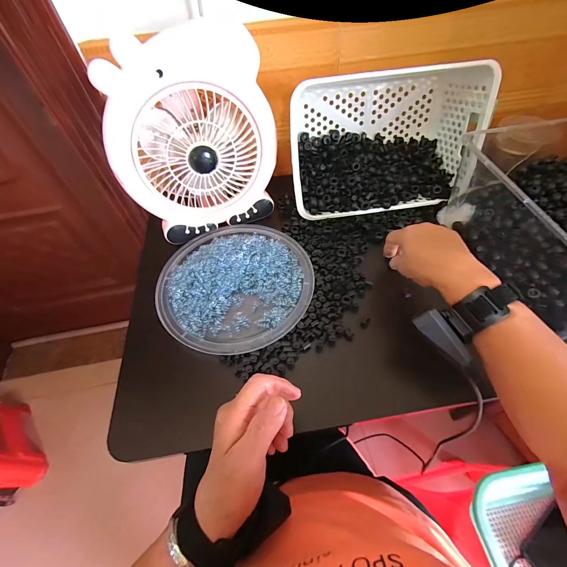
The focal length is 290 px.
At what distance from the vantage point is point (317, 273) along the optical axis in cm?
46.1

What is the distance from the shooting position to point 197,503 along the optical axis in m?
0.24

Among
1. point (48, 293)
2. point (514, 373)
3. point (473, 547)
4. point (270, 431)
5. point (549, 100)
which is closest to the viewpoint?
point (270, 431)

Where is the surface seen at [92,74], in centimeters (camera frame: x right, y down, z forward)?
(-22.4, -24.5, 34.0)

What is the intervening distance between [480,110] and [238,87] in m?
0.38

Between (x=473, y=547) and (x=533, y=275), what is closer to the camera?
(x=533, y=275)

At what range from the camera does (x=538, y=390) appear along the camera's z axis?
27.1cm

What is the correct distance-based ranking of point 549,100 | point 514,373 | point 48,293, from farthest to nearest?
point 48,293
point 549,100
point 514,373

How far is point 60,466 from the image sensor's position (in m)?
1.17

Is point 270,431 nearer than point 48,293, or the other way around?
point 270,431

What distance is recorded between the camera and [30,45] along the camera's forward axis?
39.7 cm

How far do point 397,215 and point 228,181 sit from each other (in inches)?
11.98

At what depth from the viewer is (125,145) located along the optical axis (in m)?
0.39

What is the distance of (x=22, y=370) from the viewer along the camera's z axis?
4.065ft

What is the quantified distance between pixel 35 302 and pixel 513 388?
1.61 metres

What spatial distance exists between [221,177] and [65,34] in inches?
10.78

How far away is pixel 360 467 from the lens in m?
0.49

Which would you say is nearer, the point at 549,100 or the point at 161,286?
the point at 161,286

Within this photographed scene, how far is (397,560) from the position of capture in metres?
0.19

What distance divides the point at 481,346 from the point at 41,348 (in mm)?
1637

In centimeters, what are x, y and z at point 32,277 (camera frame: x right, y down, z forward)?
(-102.0, -2.4, 117.8)

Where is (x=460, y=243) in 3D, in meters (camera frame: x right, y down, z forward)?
(0.211, -0.047, 0.345)

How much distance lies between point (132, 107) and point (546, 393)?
1.804ft
